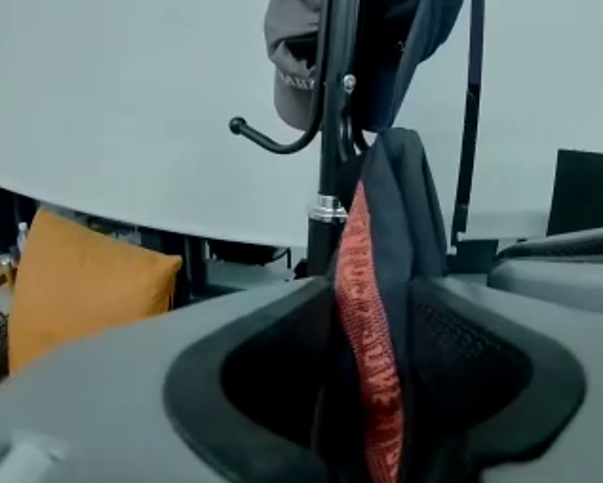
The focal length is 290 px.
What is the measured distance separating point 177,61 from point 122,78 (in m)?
0.178

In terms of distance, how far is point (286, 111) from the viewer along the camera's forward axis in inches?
14.72

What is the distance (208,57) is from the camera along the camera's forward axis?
0.595 metres

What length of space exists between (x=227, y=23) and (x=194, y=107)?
0.708 ft

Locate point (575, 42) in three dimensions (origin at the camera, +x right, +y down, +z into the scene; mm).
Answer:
(712, -476, 401)

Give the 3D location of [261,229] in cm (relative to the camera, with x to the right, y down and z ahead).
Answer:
(-9.7, -2.8, 72.6)

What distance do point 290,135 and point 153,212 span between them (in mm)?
421

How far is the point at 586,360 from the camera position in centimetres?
4.5

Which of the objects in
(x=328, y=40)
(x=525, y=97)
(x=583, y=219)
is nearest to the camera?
(x=328, y=40)

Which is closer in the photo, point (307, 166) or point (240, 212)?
point (307, 166)

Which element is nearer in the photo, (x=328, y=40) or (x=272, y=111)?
(x=328, y=40)

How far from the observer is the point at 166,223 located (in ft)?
2.519

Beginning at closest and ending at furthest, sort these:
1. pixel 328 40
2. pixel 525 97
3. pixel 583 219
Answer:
pixel 328 40 → pixel 583 219 → pixel 525 97

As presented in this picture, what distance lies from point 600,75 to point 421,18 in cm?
80.2

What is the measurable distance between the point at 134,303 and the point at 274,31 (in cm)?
51.7

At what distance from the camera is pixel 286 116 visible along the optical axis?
0.383 metres

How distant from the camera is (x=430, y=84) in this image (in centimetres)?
53.0

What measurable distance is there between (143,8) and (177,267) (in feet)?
2.136

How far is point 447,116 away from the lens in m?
0.552

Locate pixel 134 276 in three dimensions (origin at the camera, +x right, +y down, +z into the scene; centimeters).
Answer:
(-31.3, 7.9, 55.4)

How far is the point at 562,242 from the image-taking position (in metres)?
0.111

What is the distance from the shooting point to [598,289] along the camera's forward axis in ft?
0.215

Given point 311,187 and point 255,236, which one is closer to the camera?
point 311,187
